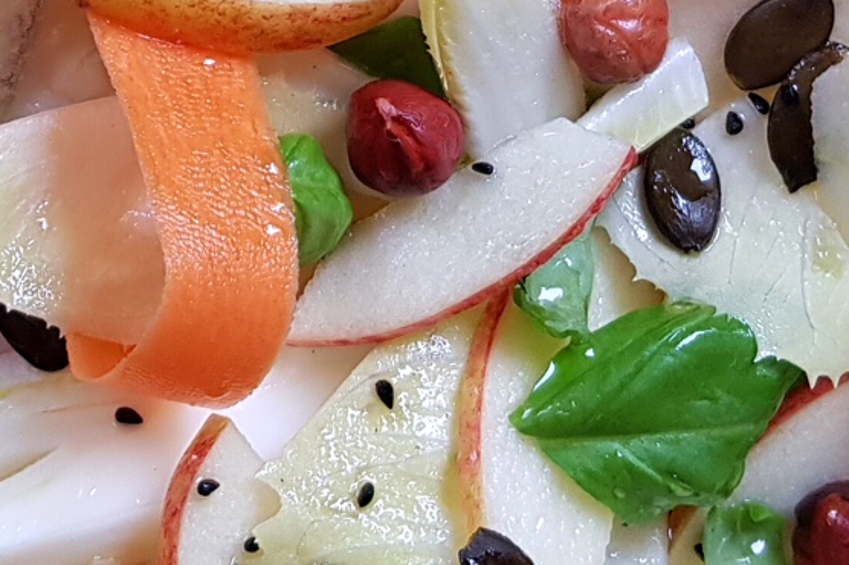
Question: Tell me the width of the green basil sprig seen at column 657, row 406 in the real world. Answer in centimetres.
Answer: 2.4 cm

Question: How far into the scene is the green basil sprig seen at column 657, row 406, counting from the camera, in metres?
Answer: 0.296 m

